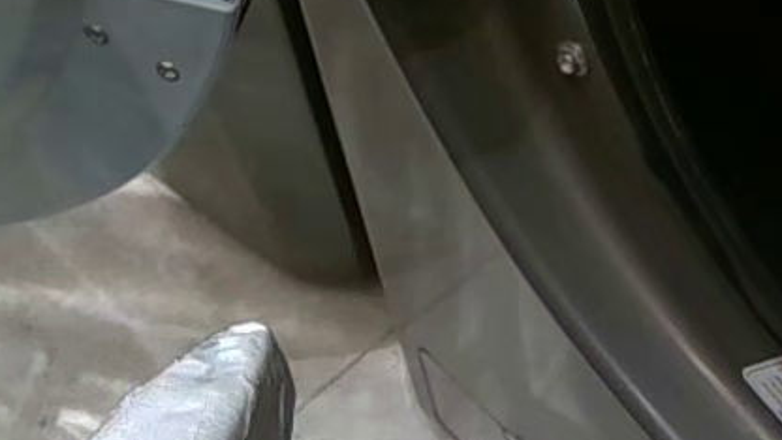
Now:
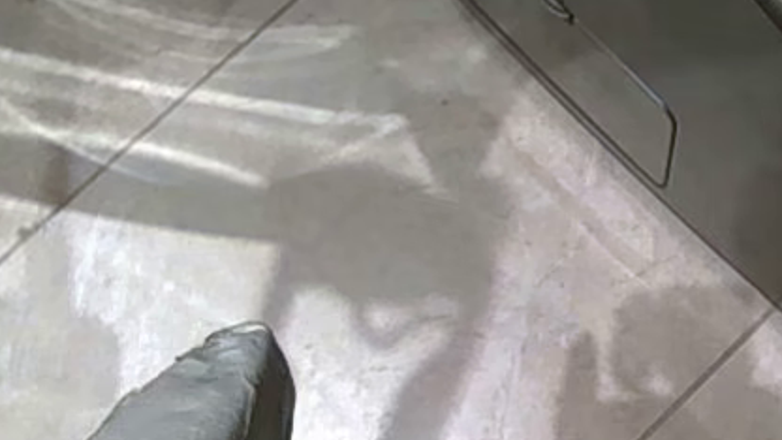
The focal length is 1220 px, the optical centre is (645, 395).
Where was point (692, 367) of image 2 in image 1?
out of view
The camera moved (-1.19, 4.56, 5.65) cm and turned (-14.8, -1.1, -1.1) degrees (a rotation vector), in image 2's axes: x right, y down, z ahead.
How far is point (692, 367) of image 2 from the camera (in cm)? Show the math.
In image 1: out of view, so can't triangulate
Estimated depth ≈ 71.7 cm
